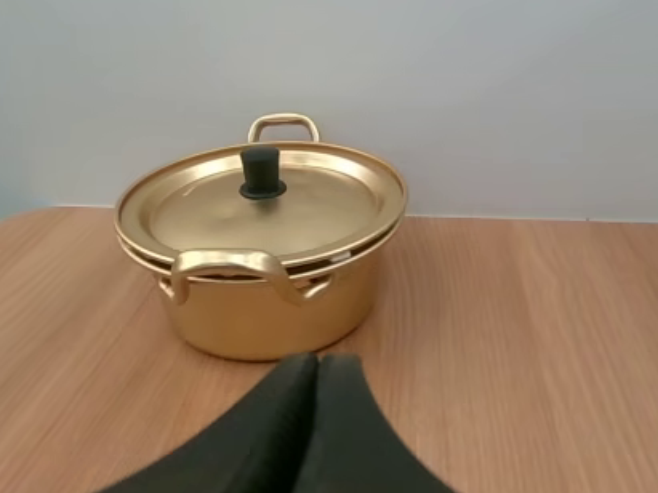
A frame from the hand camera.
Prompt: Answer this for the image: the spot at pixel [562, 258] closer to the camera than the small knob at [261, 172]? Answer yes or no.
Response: No

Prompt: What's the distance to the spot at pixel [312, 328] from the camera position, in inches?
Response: Approx. 13.6 in

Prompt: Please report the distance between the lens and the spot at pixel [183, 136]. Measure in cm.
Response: Approx. 50.1 cm

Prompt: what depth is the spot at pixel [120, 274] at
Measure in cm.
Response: Approx. 45.4 cm

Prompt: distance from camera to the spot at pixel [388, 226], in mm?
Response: Approx. 335 mm

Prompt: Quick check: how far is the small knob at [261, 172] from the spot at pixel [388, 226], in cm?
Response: Approx. 8.2 cm

